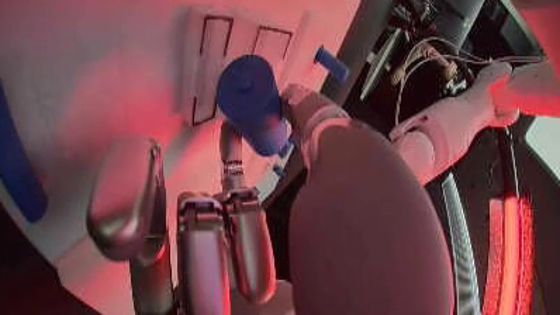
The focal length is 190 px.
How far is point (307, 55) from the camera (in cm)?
20.1
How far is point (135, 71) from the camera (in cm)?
7.1
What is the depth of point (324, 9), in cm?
17.3
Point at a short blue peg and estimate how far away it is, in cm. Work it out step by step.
Position in the image: (331, 63)
Endpoints: (317, 51), (346, 78)
Size in pixels = sqrt((346 - 317)^2 + (78 - 51)^2) = 40 px
Actual size ≈ 4.3 cm
Depth = focal length * actual size / size in pixels = 190 * 4.3 / 40 = 20.4 cm
